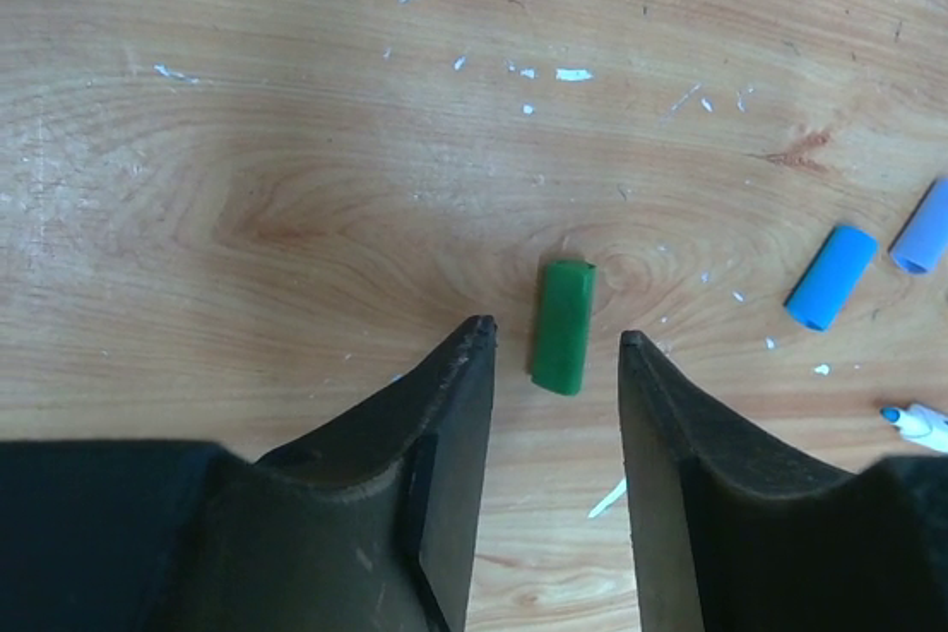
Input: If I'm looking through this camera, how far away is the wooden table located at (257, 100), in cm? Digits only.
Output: 12
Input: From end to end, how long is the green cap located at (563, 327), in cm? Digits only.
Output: 3
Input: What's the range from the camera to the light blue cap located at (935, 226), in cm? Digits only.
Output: 21
